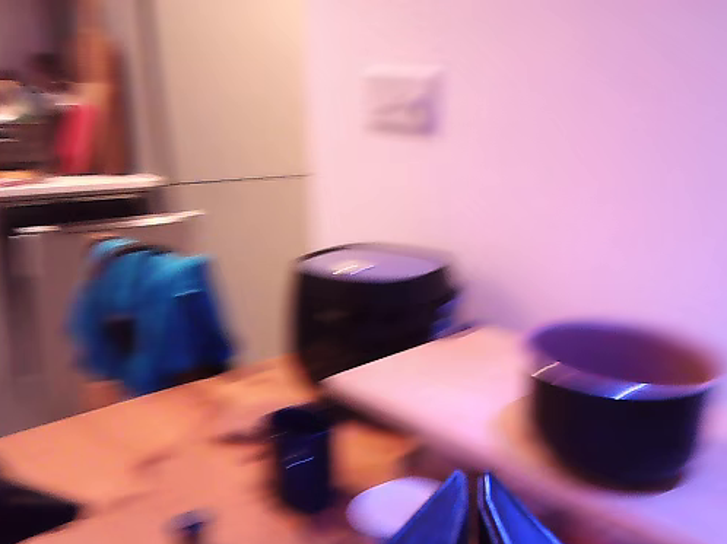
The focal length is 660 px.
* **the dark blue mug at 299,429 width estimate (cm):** 5.8
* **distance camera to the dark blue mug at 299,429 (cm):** 77.3
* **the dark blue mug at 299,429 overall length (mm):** 119
